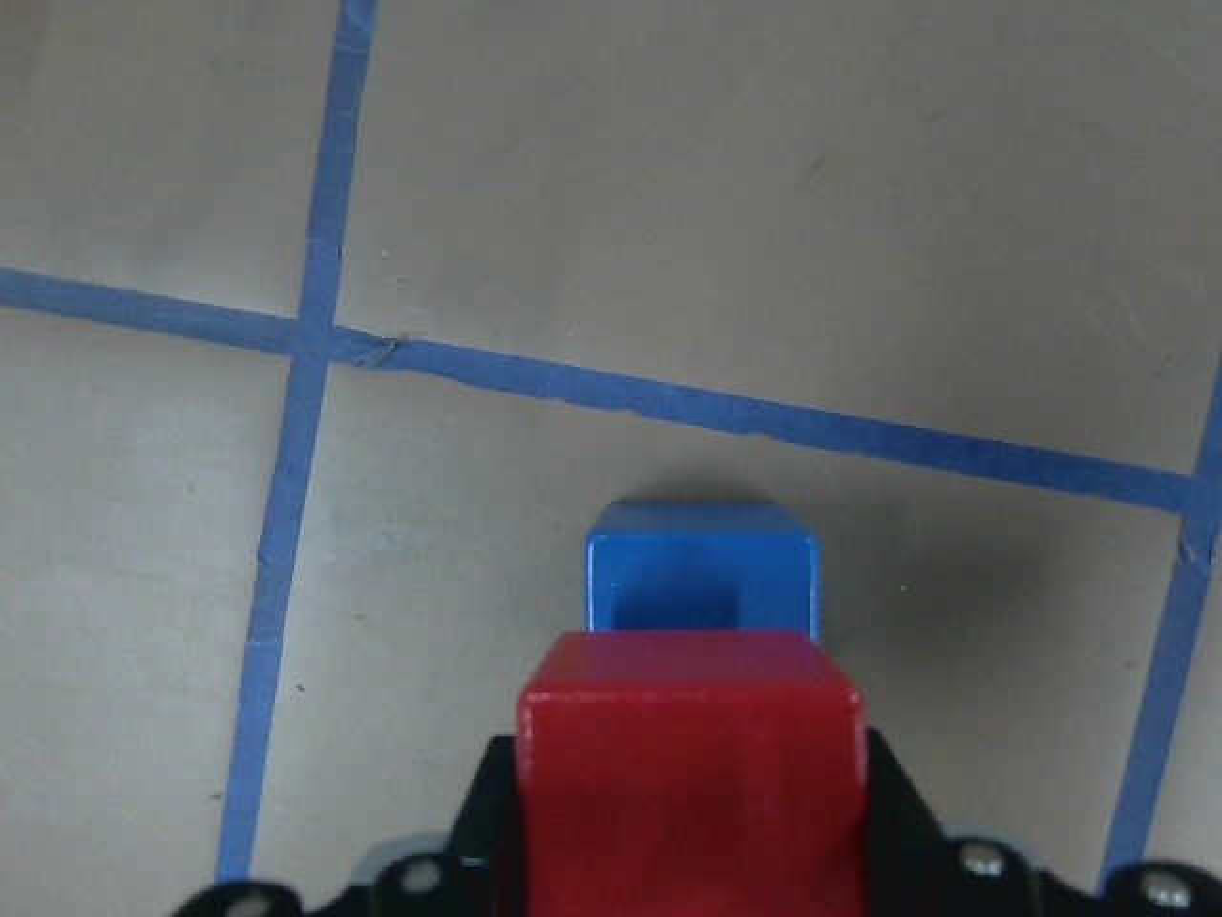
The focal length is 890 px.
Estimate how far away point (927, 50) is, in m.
0.224
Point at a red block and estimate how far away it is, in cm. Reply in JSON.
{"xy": [692, 767], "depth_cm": 12.9}
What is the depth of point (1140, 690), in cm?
23.2
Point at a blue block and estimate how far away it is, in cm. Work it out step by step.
Position in the image: (701, 575)
Endpoints: (585, 572), (820, 572)
Size in pixels = 820 − 585 = 235 px
Real size ≈ 4.9 cm
Distance from the camera = focal length × real size ÷ size in pixels = 890 × 4.9 ÷ 235 = 18.6 cm
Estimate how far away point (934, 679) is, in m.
0.235
